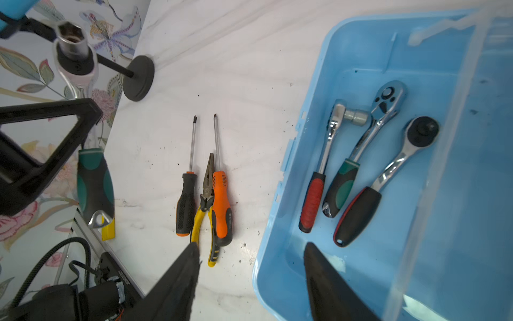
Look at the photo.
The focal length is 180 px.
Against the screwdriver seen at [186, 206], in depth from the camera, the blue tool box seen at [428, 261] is closer.
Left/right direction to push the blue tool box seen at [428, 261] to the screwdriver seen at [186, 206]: left.
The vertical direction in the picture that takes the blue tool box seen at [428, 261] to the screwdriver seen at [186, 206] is up.
